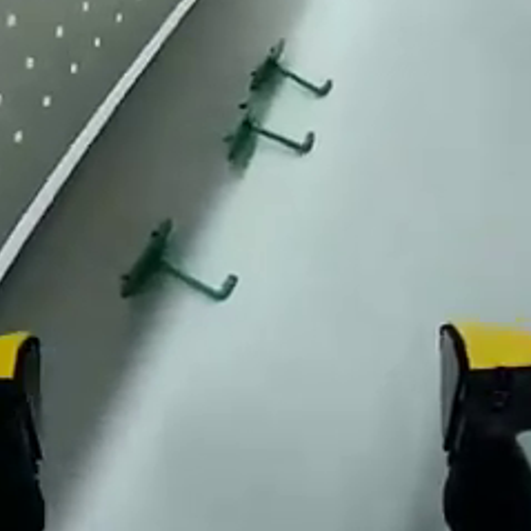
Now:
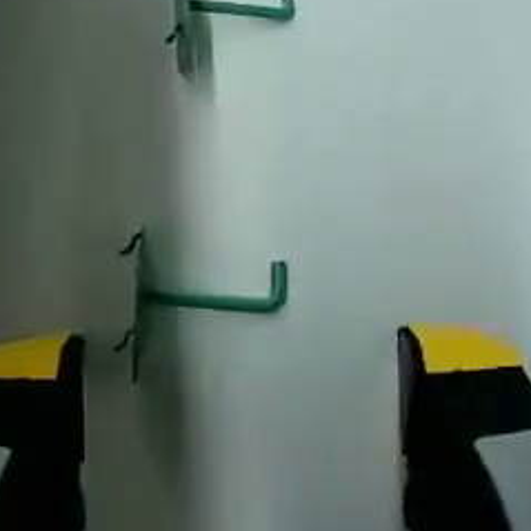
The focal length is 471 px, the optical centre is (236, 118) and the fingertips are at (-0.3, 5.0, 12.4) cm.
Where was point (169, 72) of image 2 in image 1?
[221, 155]
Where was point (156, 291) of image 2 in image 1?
[160, 258]
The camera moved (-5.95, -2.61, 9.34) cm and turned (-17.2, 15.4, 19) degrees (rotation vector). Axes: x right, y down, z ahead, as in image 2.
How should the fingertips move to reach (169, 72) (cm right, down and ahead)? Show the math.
Same point in image 1: (221, 155)
Lens distortion: small
Without the rotation = (221, 155) rotated by (17.2, -15.4, -19) degrees = (79, 37)
Parallax in x = 79 − 169 = -90 px
Pixels from centre = 79 − 236 = -157 px
Depth = (focal length × move right − pixels from centre × move ahead) / parallax = (471 × (-5.95) − (-157) × 9.34) / (-90) = (-2802.45 − (-1466.38)) / (-90) = -1336.07 / (-90) = 14.8 cm
Right of the camera = (x − centre x) × depth / focal length = (169 − 236) × 14.8 / 471 = -2.1 cm
Down from the camera = (y − centre y) × depth / focal length = (72 − 118) × 14.8 / 471 = -1.4 cm
From the fingertips = (right, down, depth) − fingertips = (-2.1, -1.4, 14.8) − (-0.3, 5.0, 12.4) = (-1.8, -6.4, 2.4) cm
Would closing now pinch that exact spot? no
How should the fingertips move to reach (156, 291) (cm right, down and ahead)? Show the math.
Same point in image 1: (160, 258)
Lens distortion: large, but it has little effect on this depth
Without the rotation = (160, 258) rotated by (17.2, -15.4, -19) degrees = (59, 157)
Parallax in y = 157 − 291 = -134 px
Pixels from centre = 157 − 118 = 39 px
Depth = (focal length × move down − pixels from centre × move ahead) / parallax = (471 × (-2.61) − 39 × 9.34) / (-134) = (-1229.31 − 364.26) / (-134) = -1593.57 / (-134) = 11.9 cm
Right of the camera ≈ -2.2 cm
Down from the camera ≈ 4.6 cm
From the fingertips = (right, down, depth) − fingertips = (-2.2, 4.6, 11.9) − (-0.3, 5.0, 12.4) = (-1.9, -0.4, -0.5) cm
Would closing now pinch that exact spot? yes
